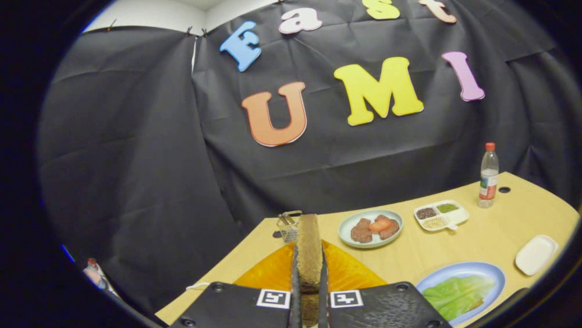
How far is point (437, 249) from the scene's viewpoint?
0.304 meters

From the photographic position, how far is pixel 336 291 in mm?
69

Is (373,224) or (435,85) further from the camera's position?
(435,85)

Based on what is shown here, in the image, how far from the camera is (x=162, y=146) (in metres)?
0.676

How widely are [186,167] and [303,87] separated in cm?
69.5

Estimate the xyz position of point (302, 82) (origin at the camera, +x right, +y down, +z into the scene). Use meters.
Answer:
(0.043, -0.442, 0.811)

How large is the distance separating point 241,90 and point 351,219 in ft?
2.806

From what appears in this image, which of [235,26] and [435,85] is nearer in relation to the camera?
[435,85]

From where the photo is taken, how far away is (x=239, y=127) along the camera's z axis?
2.956ft

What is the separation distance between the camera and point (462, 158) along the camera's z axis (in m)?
0.623

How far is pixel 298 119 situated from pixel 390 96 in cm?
44.9

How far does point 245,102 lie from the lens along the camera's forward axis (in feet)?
2.901

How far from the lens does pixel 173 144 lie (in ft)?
2.402

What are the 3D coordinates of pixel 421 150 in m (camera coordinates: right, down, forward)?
(0.581, -0.069, 0.695)

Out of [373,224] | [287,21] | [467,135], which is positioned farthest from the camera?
[287,21]

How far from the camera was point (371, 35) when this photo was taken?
25.47 inches

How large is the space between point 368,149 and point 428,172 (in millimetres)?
330
